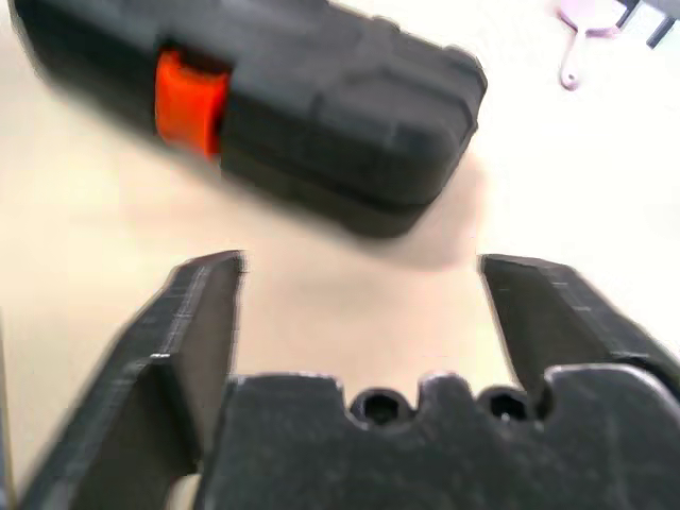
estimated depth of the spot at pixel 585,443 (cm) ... 4.5
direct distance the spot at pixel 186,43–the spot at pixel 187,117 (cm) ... 3.0
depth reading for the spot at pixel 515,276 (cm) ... 8.7
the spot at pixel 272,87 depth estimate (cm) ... 16.8
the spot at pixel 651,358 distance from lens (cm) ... 6.0
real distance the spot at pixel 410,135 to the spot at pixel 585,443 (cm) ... 14.5
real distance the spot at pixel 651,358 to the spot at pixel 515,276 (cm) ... 3.0
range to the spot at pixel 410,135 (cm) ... 17.3
